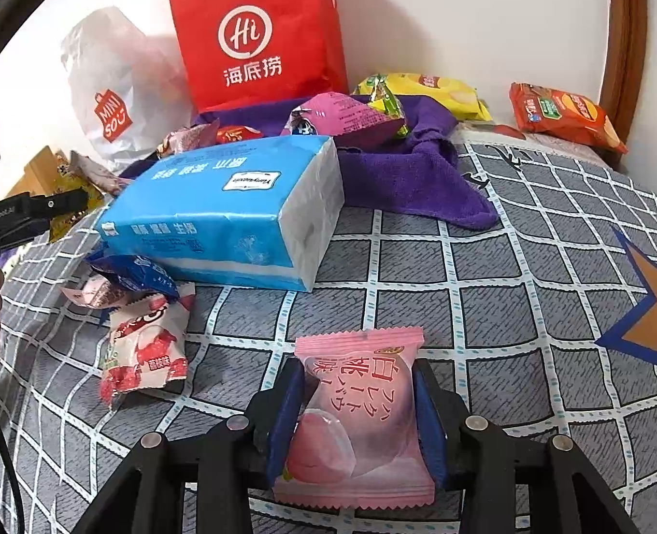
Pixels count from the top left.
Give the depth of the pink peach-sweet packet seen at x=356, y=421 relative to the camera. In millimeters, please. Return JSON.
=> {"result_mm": 90}
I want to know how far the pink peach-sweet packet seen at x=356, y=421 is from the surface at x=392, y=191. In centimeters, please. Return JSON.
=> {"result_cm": 14.4}
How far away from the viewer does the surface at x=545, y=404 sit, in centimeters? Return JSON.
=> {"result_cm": 8.8}
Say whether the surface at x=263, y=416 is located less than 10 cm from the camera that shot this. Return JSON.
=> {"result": true}
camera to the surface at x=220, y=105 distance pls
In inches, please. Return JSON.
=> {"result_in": 15.4}
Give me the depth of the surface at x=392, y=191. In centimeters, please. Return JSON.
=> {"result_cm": 18.8}
